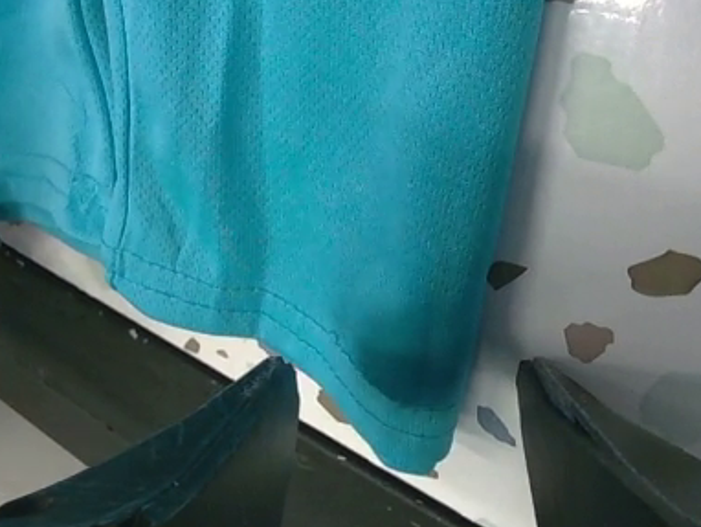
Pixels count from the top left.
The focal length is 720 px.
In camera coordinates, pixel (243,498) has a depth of 4.0 inches.
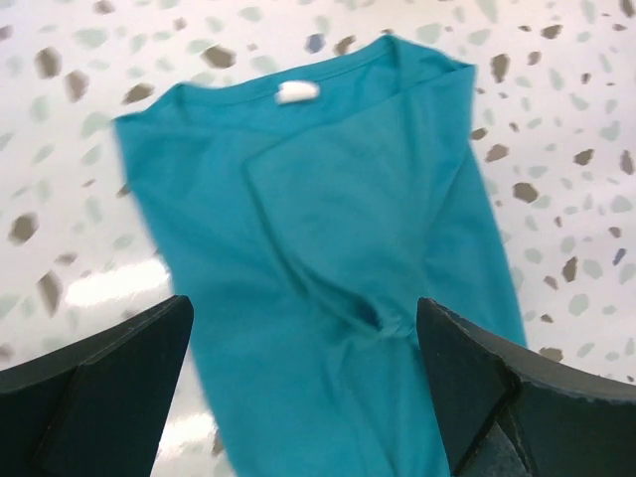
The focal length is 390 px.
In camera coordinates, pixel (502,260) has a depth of 11.3 inches.
